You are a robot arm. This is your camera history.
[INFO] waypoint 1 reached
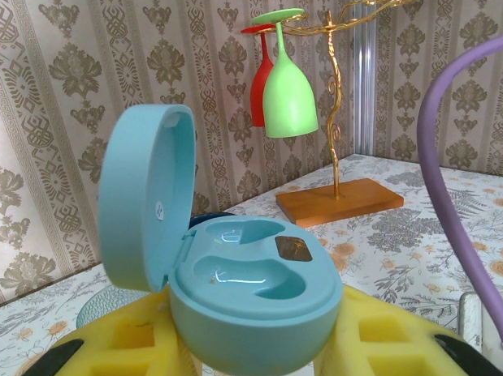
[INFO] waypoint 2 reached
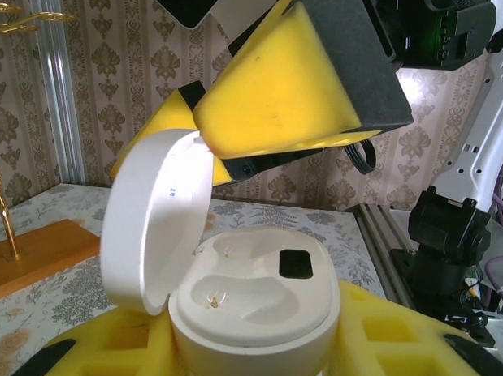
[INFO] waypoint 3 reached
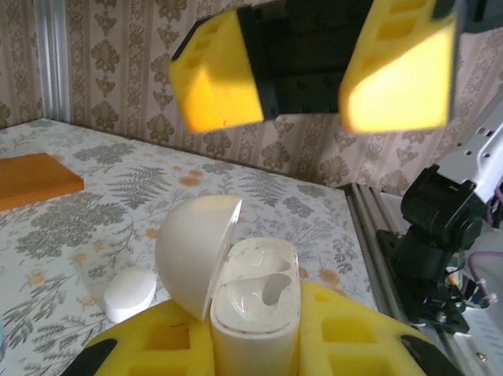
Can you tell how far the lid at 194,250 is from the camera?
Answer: 0.069 m
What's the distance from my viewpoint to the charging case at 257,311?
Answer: 0.067 m
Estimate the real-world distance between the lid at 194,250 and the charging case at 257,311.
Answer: 0.019 m
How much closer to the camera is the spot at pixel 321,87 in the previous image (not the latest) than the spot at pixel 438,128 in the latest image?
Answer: 0.586 m
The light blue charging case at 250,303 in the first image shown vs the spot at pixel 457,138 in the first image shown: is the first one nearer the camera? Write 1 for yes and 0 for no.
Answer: 1
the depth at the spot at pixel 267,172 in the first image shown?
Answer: 0.738 m
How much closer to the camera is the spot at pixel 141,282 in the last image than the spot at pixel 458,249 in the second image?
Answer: 0.071 m
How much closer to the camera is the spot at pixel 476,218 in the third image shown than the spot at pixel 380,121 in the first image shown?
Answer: 0.527 m
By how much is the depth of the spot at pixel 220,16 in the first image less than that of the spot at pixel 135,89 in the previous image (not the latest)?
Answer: 0.153 m
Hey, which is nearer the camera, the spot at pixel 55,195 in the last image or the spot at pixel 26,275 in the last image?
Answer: the spot at pixel 26,275 in the last image
